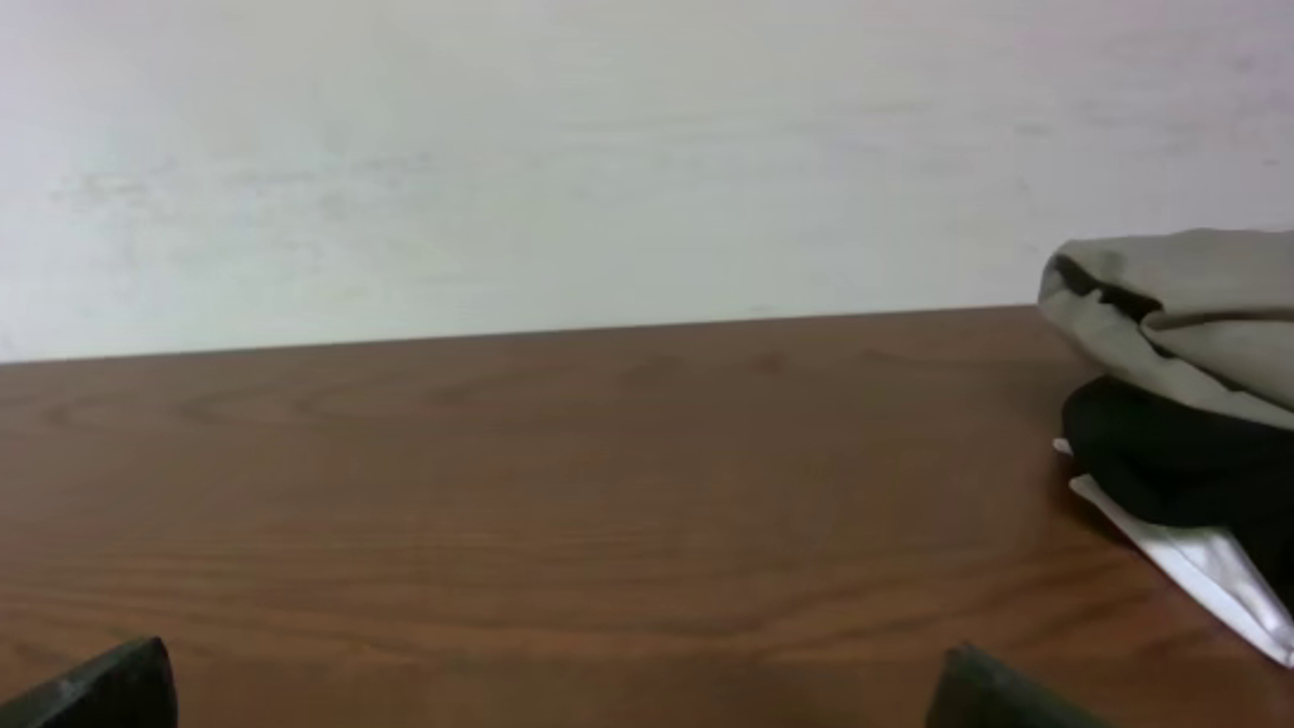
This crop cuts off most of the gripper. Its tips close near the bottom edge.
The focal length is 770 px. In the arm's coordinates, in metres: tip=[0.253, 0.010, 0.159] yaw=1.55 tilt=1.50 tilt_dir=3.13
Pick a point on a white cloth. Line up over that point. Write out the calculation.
White cloth: at (1200, 556)
Going straight down, the gripper lands: below the picture
Error right in the picture ~ 0.241 m
Error up in the picture ~ 0.182 m
Picture right, in the arm's axes = (cos(yaw), sin(yaw)) = (cos(1.55), sin(1.55)) = (0.021, 1.000)
Picture up, in the arm's axes = (-sin(yaw), cos(yaw)) = (-1.000, 0.021)
Move = error right * picture right + error up * picture up = 0.241 * (0.021, 1.000) + 0.182 * (-1.000, 0.021) = (-0.177, 0.245) m
Target = tip + move = (0.253, 0.010) + (-0.177, 0.245) = (0.076, 0.255) m
Length of the move = sqrt((-0.177)**2 + 0.245**2) = 0.302 m
Lined up before the move (within 0.02 m)? 0.302 >= 0.02, so no
